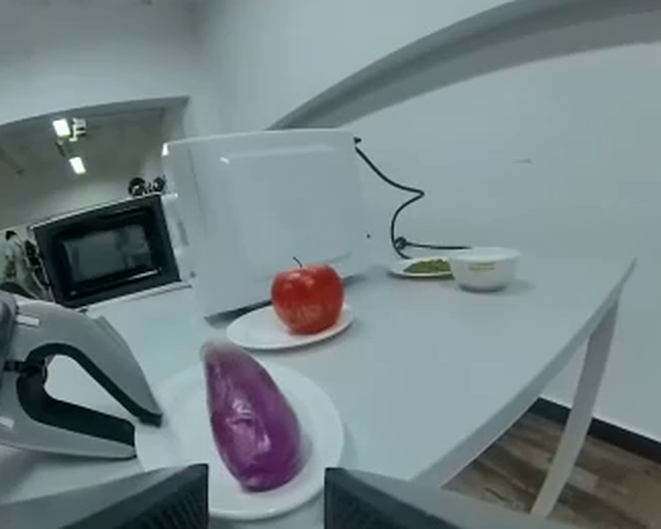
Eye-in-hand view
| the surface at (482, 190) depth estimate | 47.5 in. |
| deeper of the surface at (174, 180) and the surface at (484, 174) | The surface at (484, 174). |
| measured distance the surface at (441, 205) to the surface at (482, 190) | 7.7 in. |
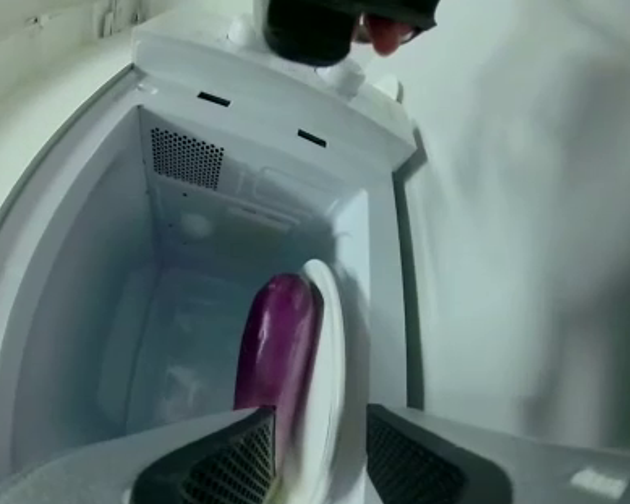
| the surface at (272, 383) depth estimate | 5.4 in. |
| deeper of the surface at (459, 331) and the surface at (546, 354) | The surface at (459, 331). |
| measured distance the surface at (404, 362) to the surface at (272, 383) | 3.3 in. |
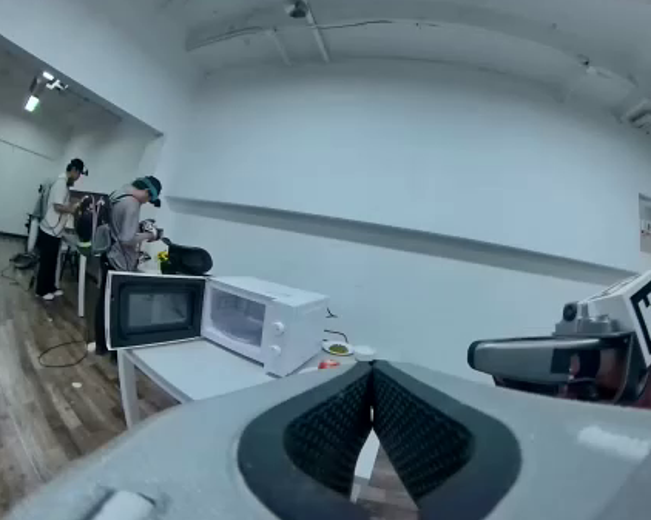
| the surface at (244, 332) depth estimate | 37.9 in. |
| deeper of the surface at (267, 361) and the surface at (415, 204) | The surface at (415, 204). |
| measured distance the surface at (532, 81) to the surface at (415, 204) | 69.7 in. |
